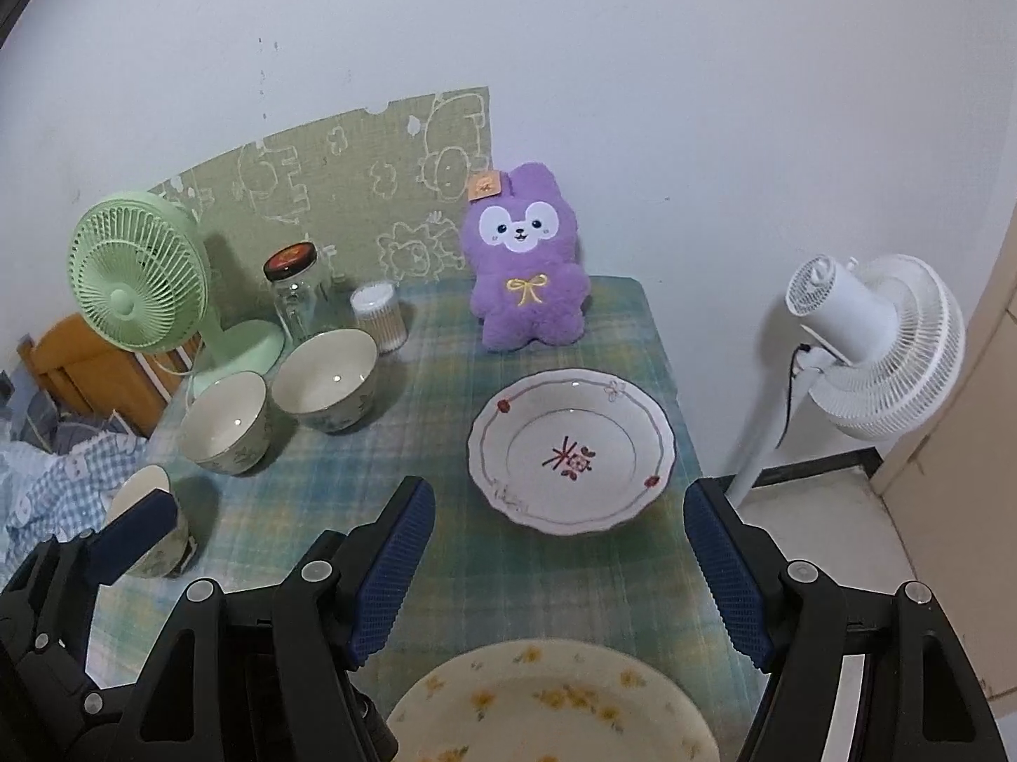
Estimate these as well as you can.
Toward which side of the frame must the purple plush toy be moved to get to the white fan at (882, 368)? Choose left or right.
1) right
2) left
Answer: 1
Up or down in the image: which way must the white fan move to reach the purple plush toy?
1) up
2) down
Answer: 1
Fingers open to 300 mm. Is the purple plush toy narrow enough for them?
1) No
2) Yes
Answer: 2
